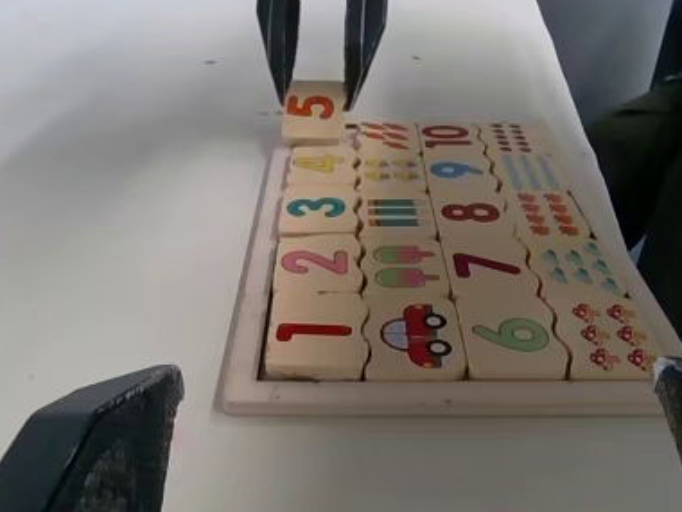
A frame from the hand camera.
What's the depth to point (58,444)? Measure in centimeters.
Depth: 6.9 cm.
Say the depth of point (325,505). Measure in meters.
Roughly 0.156 m from the viewpoint.
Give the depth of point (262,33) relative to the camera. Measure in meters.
The camera is 0.335 m from point (262,33).
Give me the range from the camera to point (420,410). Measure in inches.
7.1 in or so.
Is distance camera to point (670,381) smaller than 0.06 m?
nope
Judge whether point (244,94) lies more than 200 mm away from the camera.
yep
